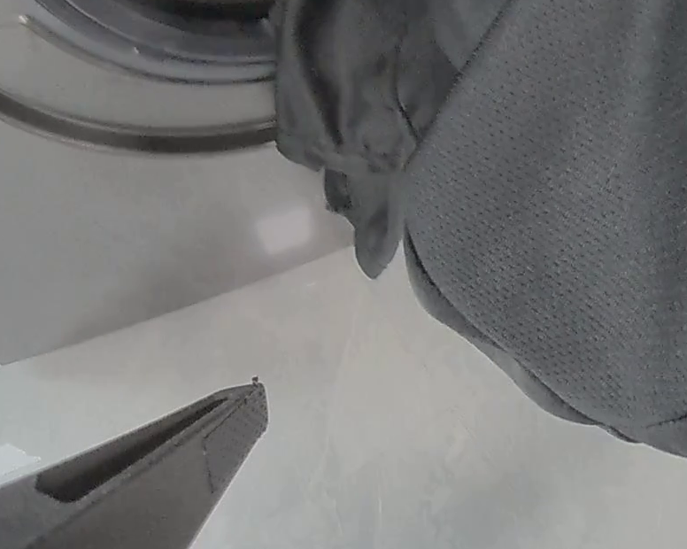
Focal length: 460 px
Prompt: How far away does the spot at pixel x=144, y=109 sit from the point where this was shot, in cm?
Response: 27.9

Prompt: How far away does the spot at pixel x=279, y=491 sit from the point where this was shot, in cm?
Response: 44.4

Prompt: How far away does the spot at pixel x=405, y=471 sit from the point where this was shot, in cm?
Response: 46.6

Prompt: How far away does the spot at pixel x=430, y=475 sit from the point where this was shot, in cm?
Response: 46.6

Prompt: How far away does the spot at pixel x=115, y=413 sit from the point where this was shot, in cm?
Response: 45.7

Prompt: How far away does the spot at pixel x=207, y=289 sit from the point where this was shot, in cm?
Response: 50.4

